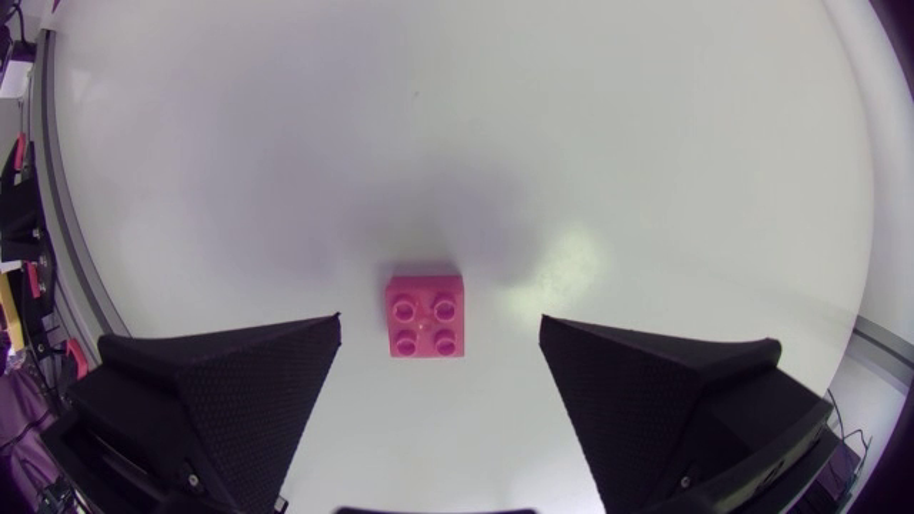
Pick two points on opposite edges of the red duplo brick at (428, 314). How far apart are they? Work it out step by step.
True size ≈ 3.1 cm
Endpoints: (386, 314), (463, 314)
Size in pixels = 463 - 386 = 77 px
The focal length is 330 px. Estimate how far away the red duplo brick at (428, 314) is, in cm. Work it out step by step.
Distance from the camera = focal length · true size / size in pixels = 330 · 3.1 / 77 = 13.3 cm
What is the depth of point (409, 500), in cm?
17.3
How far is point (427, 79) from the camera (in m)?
0.130
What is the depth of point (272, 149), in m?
0.135
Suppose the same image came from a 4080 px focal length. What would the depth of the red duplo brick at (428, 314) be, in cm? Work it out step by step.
Distance from the camera = focal length · true size / size in pixels = 4080 · 3.1 / 77 = 164.3 cm
